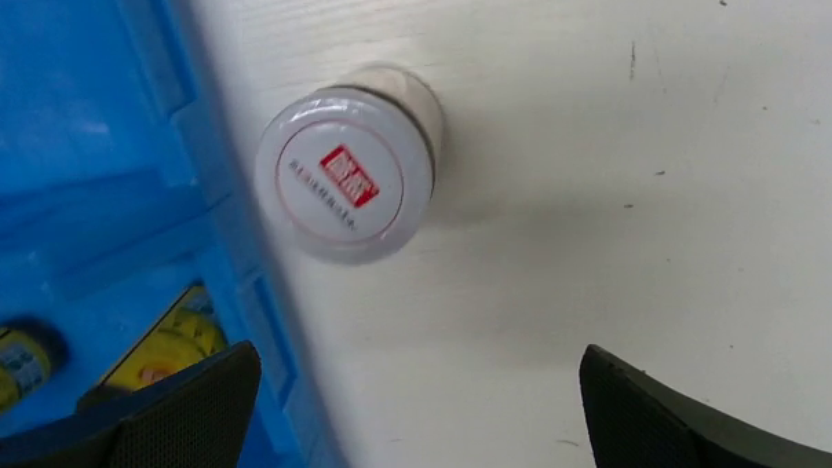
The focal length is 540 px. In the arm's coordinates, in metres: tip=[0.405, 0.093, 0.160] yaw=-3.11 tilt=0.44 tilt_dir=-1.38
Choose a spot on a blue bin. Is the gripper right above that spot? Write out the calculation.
Blue bin: at (124, 200)
Where the gripper would land: (452, 202)
Gap right in the image ≈ -0.140 m
Gap up in the image ≈ 0.014 m
Image right, in the arm's axes = (cos(yaw), sin(yaw)) = (cos(-3.11), sin(-3.11)) = (-1.000, -0.032)
Image up, in the arm's axes = (-sin(yaw), cos(yaw)) = (0.032, -1.000)
Move = gap right × image right + gap up × image up = -0.140 × (-1.000, -0.032) + 0.014 × (0.032, -1.000) = (0.140, -0.010) m
Target = tip + move = (0.405, 0.093) + (0.140, -0.010) = (0.545, 0.083) m
Length of the move = √(0.140² + (-0.010)²) = 0.140 m
Lined up (within 0.02 m)? 0.140 ≥ 0.02, so no
